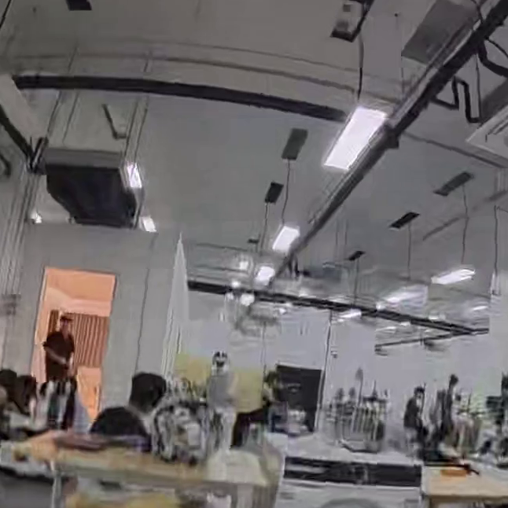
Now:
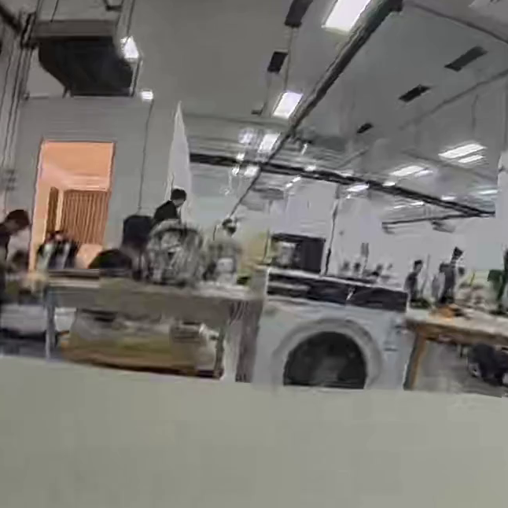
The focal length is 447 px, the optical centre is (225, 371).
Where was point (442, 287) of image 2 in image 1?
[440, 414]
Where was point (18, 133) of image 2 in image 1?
[23, 257]
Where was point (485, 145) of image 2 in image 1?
[476, 267]
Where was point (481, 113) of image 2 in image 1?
[472, 235]
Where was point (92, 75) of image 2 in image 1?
[98, 204]
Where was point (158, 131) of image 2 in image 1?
[160, 265]
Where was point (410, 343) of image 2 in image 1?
out of view
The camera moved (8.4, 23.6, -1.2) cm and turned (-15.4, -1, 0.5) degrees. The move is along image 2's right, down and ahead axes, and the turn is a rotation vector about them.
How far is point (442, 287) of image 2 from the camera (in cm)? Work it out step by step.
Same point in image 1: (440, 414)
Lens distortion: too large to triangulate
Depth ≈ 653.2 cm
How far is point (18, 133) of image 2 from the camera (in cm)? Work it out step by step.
Same point in image 1: (23, 257)
Lens distortion: too large to triangulate
Depth ≈ 557.6 cm
